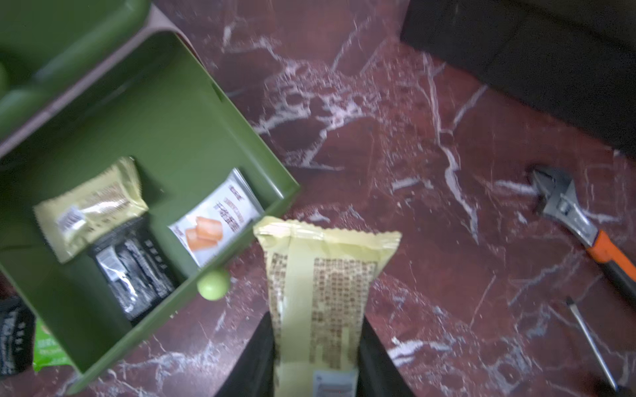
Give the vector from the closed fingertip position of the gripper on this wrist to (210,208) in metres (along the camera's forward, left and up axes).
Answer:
(0.106, 0.093, 0.040)

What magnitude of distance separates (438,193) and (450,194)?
13 mm

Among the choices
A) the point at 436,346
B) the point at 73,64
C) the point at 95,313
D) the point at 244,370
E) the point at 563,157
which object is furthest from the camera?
the point at 563,157

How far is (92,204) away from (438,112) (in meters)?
0.385

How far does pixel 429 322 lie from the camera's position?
0.778 ft

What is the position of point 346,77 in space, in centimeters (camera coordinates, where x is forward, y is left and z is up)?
(31.6, -4.8, 15.6)

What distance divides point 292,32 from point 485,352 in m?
0.450

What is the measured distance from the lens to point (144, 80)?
0.722ft

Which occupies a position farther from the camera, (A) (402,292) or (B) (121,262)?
(A) (402,292)

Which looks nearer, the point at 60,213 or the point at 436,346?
the point at 60,213

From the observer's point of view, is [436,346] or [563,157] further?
[563,157]

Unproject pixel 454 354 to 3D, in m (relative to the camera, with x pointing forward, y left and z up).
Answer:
(0.229, -0.146, -0.152)

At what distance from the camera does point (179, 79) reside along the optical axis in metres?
0.223

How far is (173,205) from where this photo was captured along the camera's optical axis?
216 millimetres

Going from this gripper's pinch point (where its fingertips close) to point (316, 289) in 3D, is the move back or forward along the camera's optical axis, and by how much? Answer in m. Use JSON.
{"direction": "back", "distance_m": 0.021}

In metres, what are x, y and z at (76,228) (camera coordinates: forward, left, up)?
(0.190, 0.202, -0.026)

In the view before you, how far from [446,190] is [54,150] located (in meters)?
0.414

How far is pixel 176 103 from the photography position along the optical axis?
223mm

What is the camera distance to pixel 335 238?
0.259 feet

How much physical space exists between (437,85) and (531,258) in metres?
0.224

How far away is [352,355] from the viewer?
7.3 centimetres

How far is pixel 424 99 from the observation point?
0.984ft

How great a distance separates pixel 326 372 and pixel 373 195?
219mm

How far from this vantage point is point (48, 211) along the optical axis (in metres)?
0.193

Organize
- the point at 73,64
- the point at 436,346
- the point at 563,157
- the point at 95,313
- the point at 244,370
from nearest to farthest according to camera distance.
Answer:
the point at 244,370
the point at 73,64
the point at 95,313
the point at 436,346
the point at 563,157

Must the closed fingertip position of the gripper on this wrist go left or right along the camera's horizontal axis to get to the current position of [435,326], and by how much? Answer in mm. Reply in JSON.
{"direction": "right", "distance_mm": 129}

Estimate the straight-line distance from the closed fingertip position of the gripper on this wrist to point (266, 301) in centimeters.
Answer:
17.8
